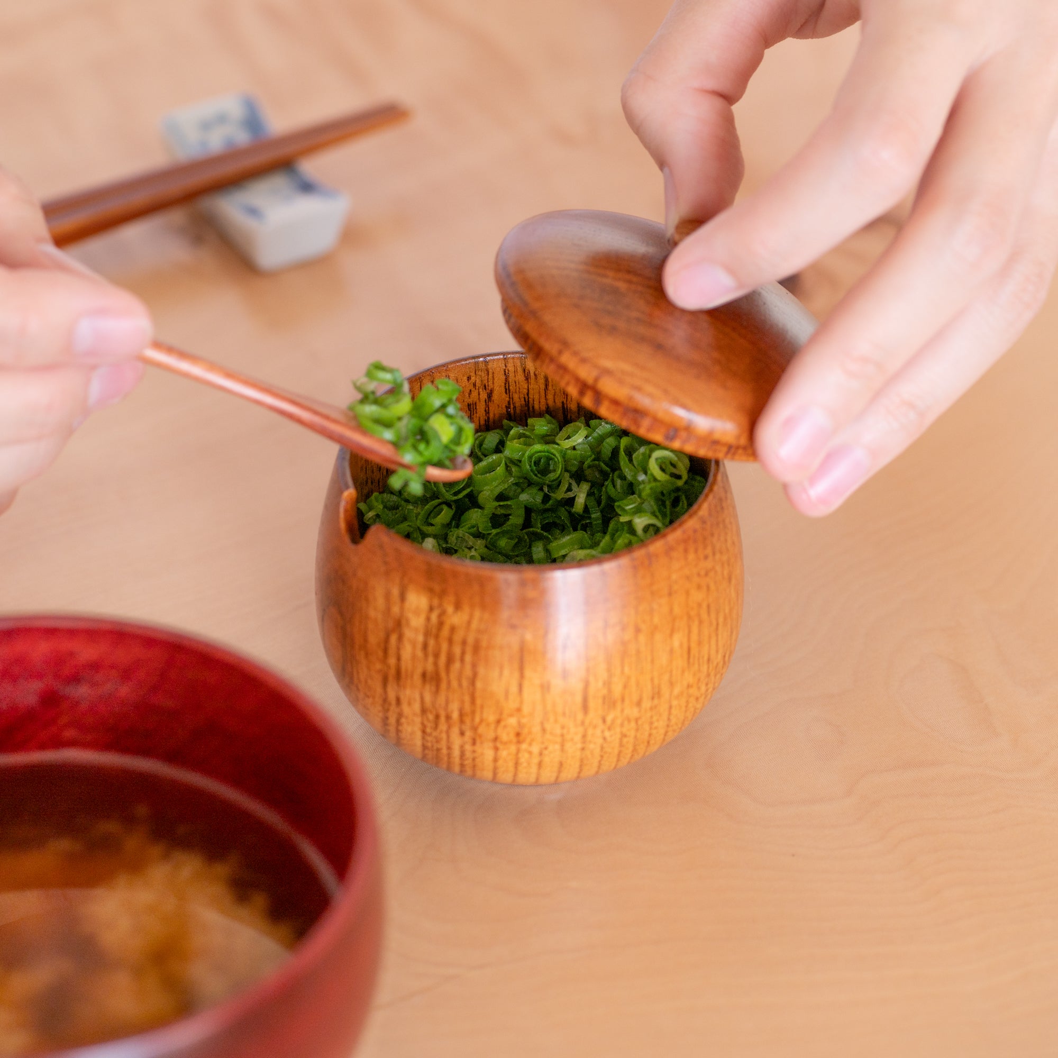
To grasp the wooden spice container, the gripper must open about 7.4 centimeters.
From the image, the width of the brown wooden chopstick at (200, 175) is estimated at 0.9 centimeters.
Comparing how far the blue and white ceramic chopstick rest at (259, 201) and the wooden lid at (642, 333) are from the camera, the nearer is the wooden lid.
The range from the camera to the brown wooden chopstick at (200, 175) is 50.2 centimeters.
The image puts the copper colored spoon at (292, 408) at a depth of 31.4 centimeters.
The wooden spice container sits 31.0 centimeters from the camera.
